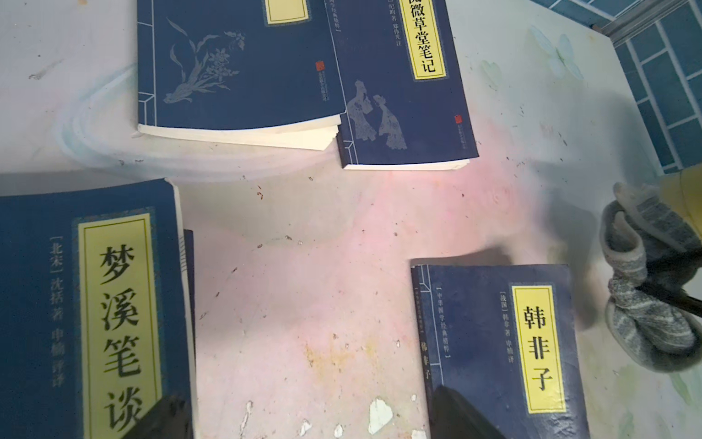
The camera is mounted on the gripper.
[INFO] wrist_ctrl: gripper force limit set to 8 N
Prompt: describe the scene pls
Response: Several navy paperbacks with yellow Chinese title labels lie on a pale, worn surface, with a crumpled grey striped fabric item at the right and blue tile-patterned areas behind.

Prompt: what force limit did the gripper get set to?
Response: The gripper force limit was set to 8 N.

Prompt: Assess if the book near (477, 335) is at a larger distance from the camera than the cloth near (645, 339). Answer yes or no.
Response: no

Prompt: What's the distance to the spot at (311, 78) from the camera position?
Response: 20.8 centimetres

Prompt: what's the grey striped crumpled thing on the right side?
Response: a bunched-up piece of fabric

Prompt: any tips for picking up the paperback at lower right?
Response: grip it closed, don't bend the cover

